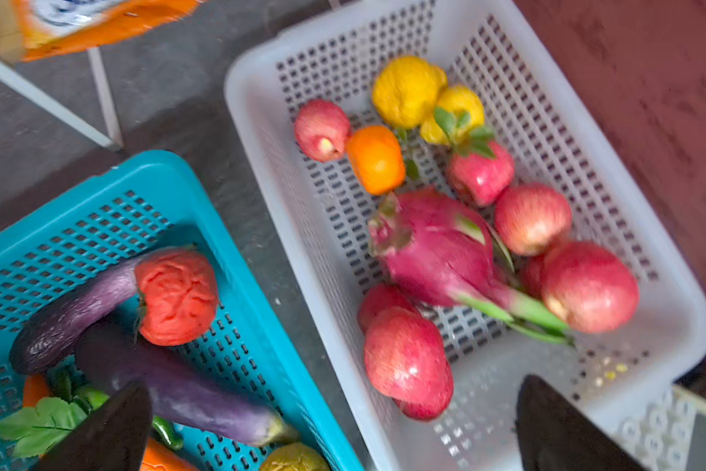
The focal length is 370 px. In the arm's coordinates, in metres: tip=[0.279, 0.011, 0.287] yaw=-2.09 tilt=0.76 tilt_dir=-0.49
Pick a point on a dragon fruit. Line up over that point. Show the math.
Dragon fruit: at (432, 241)
Going straight down, the gripper lands at: (331, 343)
Gap right in the image ≈ 0.080 m
Gap up in the image ≈ 0.068 m
Image right, in the arm's axes = (cos(yaw), sin(yaw)) = (cos(-2.09), sin(-2.09)) = (-0.496, -0.868)
Image up, in the arm's axes = (-sin(yaw), cos(yaw)) = (0.868, -0.496)
Move = gap right × image right + gap up × image up = 0.080 × (-0.496, -0.868) + 0.068 × (0.868, -0.496) = (0.019, -0.103) m
New position = tip + move = (0.279, 0.011) + (0.019, -0.103) = (0.298, -0.092) m
Length of the move = √(0.019² + (-0.103)²) = 0.105 m
Lined up before the move (within 0.02 m)? 0.105 ≥ 0.02, so no
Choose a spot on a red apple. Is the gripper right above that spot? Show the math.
Red apple: at (532, 210)
Going straight down, the gripper lands at: (331, 343)
Gap right in the image ≈ 0.165 m
Gap up in the image ≈ 0.093 m
Image right, in the arm's axes = (cos(yaw), sin(yaw)) = (cos(-2.09), sin(-2.09)) = (-0.496, -0.868)
Image up, in the arm's axes = (-sin(yaw), cos(yaw)) = (0.868, -0.496)
Move = gap right × image right + gap up × image up = 0.165 × (-0.496, -0.868) + 0.093 × (0.868, -0.496) = (-0.001, -0.189) m
New position = tip + move = (0.279, 0.011) + (-0.001, -0.189) = (0.278, -0.178) m
Length of the move = √((-0.001)² + (-0.189)²) = 0.189 m
Lined up (within 0.02 m)? 0.189 ≥ 0.02, so no
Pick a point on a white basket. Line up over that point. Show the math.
White basket: at (447, 16)
Going straight down, the gripper lands at: (331, 343)
Gap right in the image ≈ 0.115 m
Gap up in the image ≈ 0.276 m
Image right, in the arm's axes = (cos(yaw), sin(yaw)) = (cos(-2.09), sin(-2.09)) = (-0.496, -0.868)
Image up, in the arm's axes = (-sin(yaw), cos(yaw)) = (0.868, -0.496)
Move = gap right × image right + gap up × image up = 0.115 × (-0.496, -0.868) + 0.276 × (0.868, -0.496) = (0.183, -0.237) m
New position = tip + move = (0.279, 0.011) + (0.183, -0.237) = (0.462, -0.226) m
Length of the move = √(0.183² + (-0.237)²) = 0.299 m
Lined up before the move (within 0.02 m)? 0.299 ≥ 0.02, so no
